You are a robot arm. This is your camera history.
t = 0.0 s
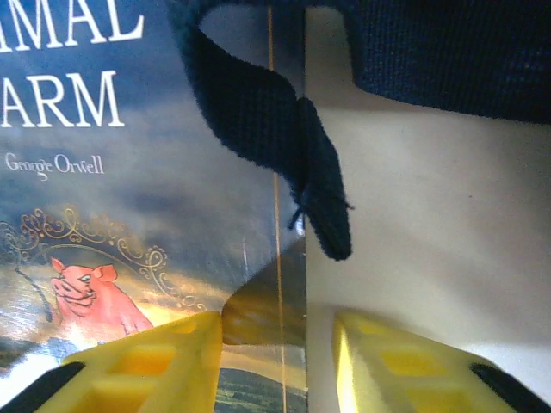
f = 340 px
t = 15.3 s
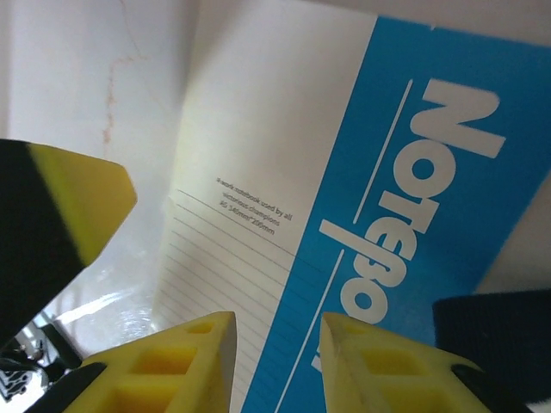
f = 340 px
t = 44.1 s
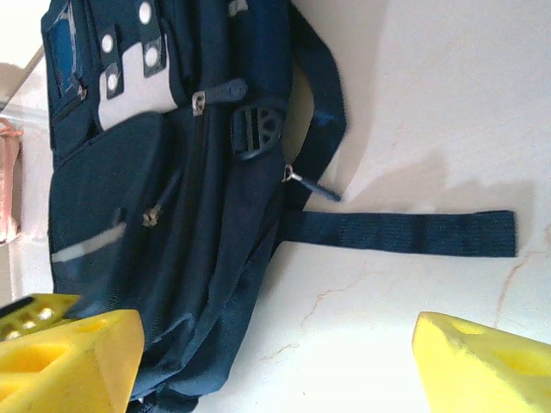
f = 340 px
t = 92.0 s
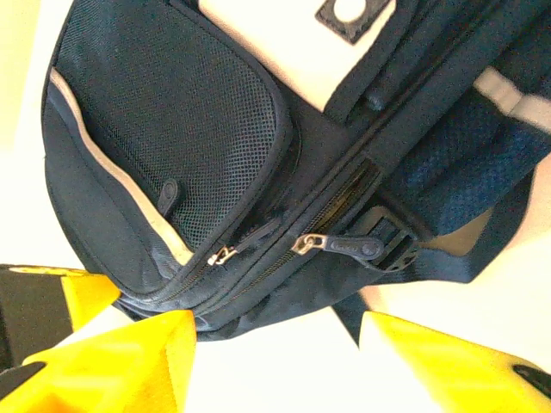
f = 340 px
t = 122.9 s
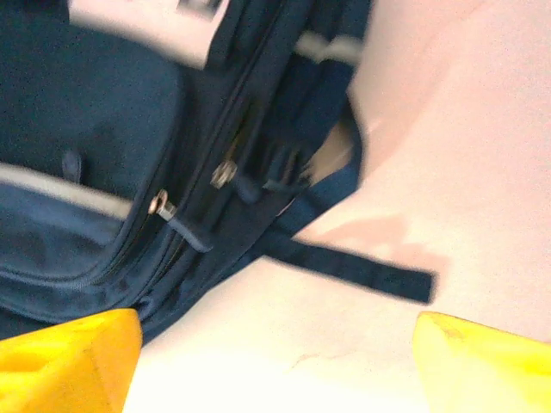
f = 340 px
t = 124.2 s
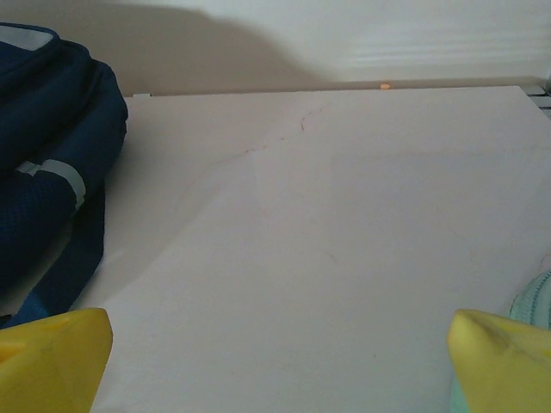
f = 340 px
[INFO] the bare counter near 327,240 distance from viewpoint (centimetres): 24.7
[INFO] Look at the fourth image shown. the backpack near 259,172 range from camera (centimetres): 16.8
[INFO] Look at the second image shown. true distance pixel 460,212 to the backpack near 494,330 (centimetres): 3.7
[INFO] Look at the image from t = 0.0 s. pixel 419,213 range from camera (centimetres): 7.9
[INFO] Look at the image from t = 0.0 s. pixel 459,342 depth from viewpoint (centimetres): 8.5
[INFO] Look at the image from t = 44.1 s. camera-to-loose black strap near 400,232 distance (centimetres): 20.8
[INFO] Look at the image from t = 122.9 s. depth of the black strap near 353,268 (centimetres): 25.9
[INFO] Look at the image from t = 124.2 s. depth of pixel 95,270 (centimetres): 23.4
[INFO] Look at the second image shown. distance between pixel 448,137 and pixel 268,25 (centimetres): 8.0
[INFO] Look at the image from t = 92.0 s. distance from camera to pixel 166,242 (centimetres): 19.1
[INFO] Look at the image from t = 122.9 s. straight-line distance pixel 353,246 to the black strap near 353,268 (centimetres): 1.7
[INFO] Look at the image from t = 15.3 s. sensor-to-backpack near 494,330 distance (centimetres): 8.9
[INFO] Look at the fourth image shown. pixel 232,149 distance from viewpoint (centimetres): 17.7
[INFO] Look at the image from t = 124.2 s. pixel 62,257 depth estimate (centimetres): 22.9
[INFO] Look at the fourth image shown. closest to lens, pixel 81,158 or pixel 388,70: pixel 388,70
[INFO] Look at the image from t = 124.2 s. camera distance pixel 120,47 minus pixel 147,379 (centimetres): 24.7
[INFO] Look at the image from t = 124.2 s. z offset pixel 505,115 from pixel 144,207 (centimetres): 7.7
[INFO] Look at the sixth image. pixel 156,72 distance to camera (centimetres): 44.8
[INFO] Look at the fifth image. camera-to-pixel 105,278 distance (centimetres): 19.6
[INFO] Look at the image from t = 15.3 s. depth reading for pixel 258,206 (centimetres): 15.2
